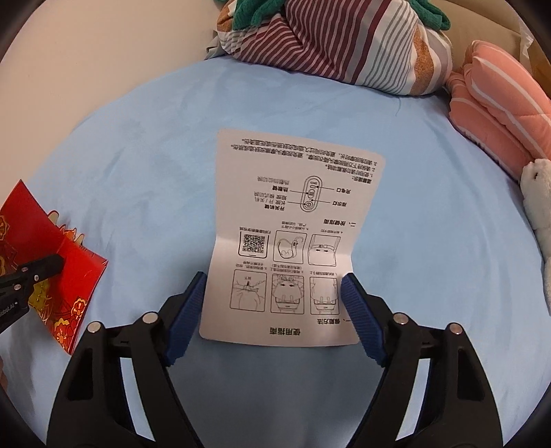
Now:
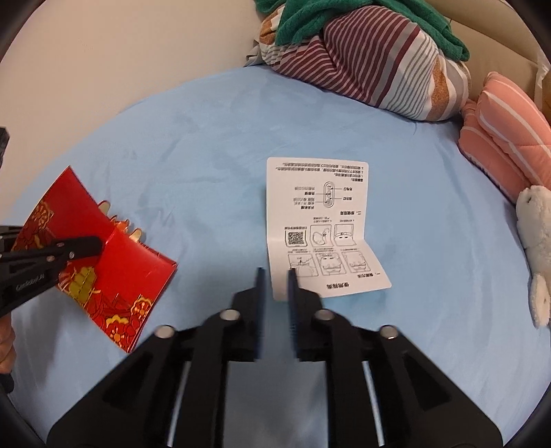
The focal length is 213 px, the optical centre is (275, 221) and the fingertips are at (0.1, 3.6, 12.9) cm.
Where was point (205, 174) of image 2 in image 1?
[146, 183]
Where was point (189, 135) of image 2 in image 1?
[135, 141]
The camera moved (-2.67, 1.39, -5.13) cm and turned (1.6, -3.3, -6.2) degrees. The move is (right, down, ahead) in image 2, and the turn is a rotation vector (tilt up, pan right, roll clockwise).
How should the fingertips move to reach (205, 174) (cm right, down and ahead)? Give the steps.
Match in image 1: (146, 183)
Lens distortion: too large to triangulate
Depth by eye ≈ 22.0 cm
Right of the camera ≈ -7.6 cm
Down from the camera ≈ -5.2 cm
From the fingertips = (right, down, depth) - fingertips = (-7.6, -5.2, 22.0) - (0.1, 3.6, 12.9) = (-7.7, -8.8, 9.1) cm
Would the fingertips close on that exact spot? no
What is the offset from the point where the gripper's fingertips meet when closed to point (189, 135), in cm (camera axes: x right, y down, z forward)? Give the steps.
Match in image 1: (135, 141)
Lens distortion: too large to triangulate
Depth by eye ≈ 27.1 cm
Right of the camera ≈ -12.4 cm
Down from the camera ≈ -12.5 cm
From the fingertips = (right, down, depth) - fingertips = (-12.4, -12.5, 27.1) - (0.1, 3.6, 12.9) = (-12.5, -16.1, 14.2) cm
Would the fingertips close on that exact spot? no
